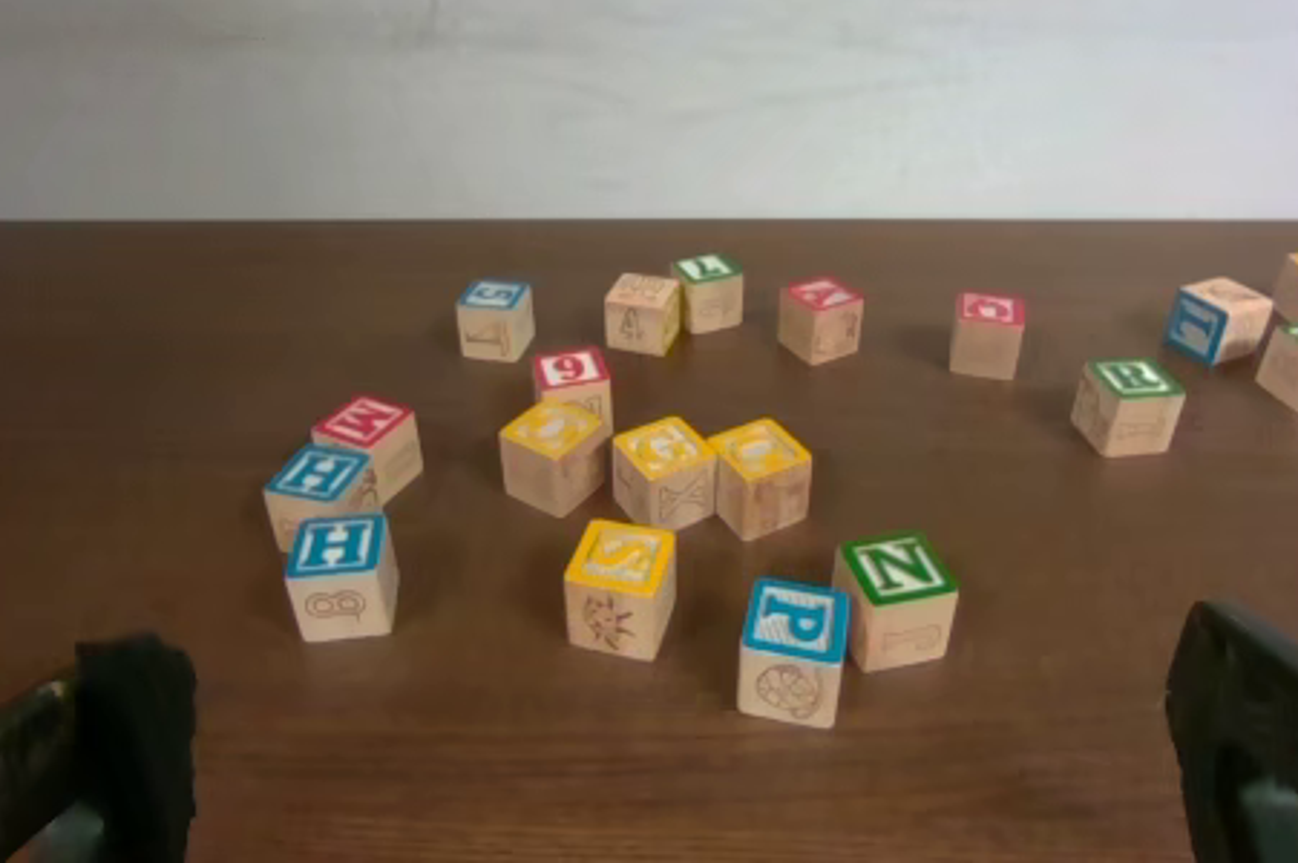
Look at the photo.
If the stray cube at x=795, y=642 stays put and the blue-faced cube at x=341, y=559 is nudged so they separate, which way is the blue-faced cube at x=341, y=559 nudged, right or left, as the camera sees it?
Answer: left
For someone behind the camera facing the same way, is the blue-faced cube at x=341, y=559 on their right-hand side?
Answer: no
